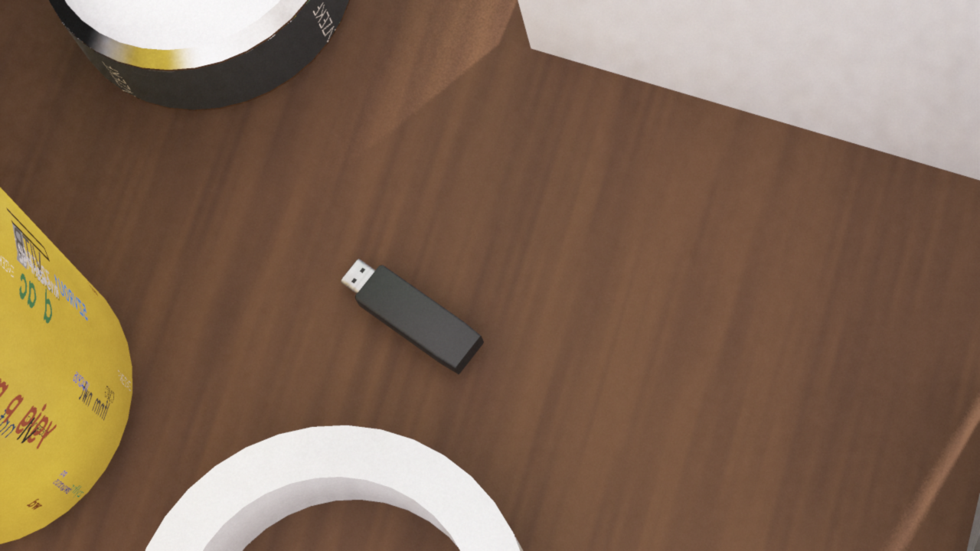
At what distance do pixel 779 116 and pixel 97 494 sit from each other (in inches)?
8.26

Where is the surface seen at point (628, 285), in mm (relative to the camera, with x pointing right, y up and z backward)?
(37, -3, -561)

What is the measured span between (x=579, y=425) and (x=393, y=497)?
0.053 m

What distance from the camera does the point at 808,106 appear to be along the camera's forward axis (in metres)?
0.556

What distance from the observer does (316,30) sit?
58.4 centimetres

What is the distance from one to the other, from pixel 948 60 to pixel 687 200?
0.093 m

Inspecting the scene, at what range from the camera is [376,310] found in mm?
562

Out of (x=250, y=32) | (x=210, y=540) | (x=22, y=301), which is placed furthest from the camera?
(x=250, y=32)

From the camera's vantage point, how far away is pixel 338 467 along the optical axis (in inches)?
20.87

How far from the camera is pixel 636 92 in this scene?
580mm

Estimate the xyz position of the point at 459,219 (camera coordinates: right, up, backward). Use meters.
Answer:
(-0.008, 0.015, -0.575)

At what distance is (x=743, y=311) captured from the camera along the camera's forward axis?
555mm

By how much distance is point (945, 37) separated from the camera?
1.607 ft

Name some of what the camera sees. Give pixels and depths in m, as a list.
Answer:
- plug (413, 315): 0.560 m

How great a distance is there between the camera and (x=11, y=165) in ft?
1.967

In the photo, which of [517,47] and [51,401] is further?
[517,47]

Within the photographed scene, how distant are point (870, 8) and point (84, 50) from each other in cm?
22.5

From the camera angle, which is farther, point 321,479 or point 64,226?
point 64,226
